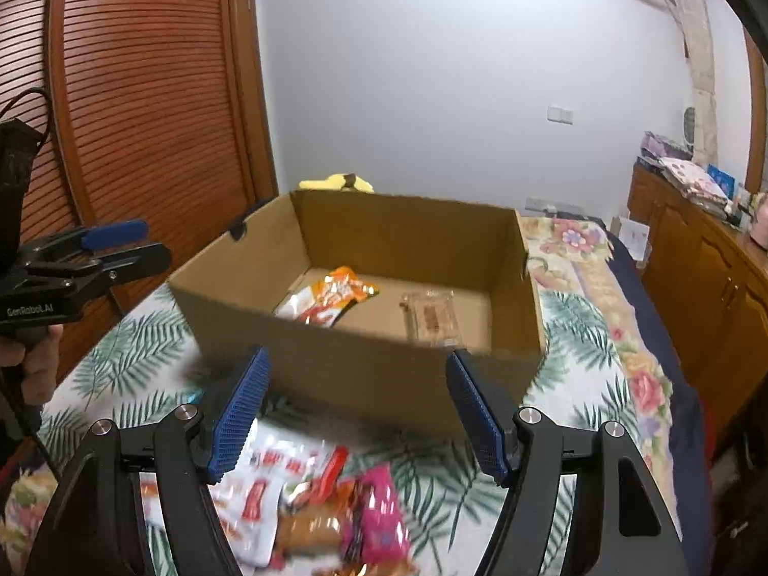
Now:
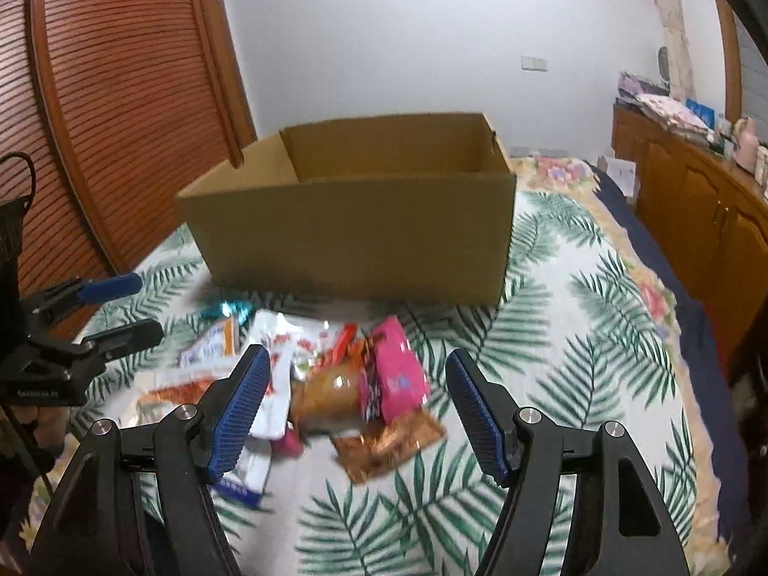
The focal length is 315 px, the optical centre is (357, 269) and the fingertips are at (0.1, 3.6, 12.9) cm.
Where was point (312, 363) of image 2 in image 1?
[300, 487]
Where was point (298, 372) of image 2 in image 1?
[287, 496]
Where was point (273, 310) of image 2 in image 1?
[265, 415]
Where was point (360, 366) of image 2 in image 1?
[346, 508]
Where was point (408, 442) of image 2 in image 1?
out of view
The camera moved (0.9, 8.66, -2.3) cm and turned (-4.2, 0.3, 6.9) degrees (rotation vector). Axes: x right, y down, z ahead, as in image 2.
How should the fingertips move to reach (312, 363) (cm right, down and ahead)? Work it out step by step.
Match in image 1: (300, 487)
Lens distortion: too large to triangulate
Estimated depth: about 22.5 cm
Right of the camera: about -3.3 cm
Down from the camera: about 7.0 cm
Offset = (right, down, depth) - fingertips = (-3.3, 7.0, 22.5) - (0.1, 3.6, 12.9) = (-3.4, 3.4, 9.6) cm
Would the fingertips close on that exact spot? no
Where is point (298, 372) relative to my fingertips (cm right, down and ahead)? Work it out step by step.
Match in image 1: (287, 496)
Lens distortion: too large to triangulate
Estimated depth: about 20.7 cm
Right of the camera: about -4.0 cm
Down from the camera: about 7.2 cm
Offset = (right, down, depth) - fingertips = (-4.0, 7.2, 20.7) - (0.1, 3.6, 12.9) = (-4.1, 3.6, 7.8) cm
Would the fingertips close on that exact spot? no
